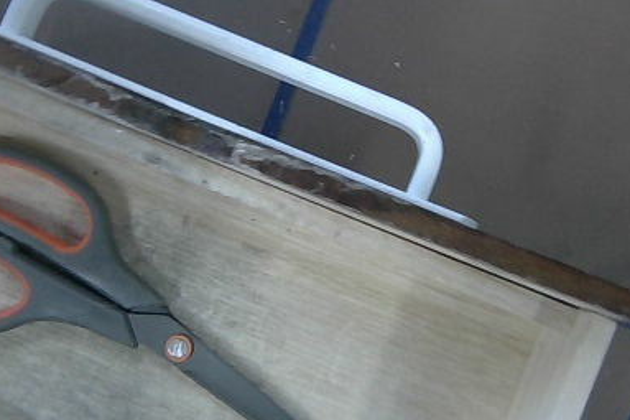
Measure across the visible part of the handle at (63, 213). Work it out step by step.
True size ≈ 3.3 cm
Edges: (41, 254), (82, 181)
Size in the image = √((82 − 41)² + (254 − 181)²) = 84 px
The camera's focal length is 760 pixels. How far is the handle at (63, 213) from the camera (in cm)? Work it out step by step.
Depth = focal length × true size ÷ size in the image = 760 × 3.3 ÷ 84 = 29.9 cm
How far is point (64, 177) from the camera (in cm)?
30.2
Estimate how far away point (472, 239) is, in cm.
24.0
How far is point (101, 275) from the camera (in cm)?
29.8
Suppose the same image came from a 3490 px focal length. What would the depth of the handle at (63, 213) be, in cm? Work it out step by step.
Depth = focal length × true size ÷ size in the image = 3490 × 3.3 ÷ 84 = 137.1 cm
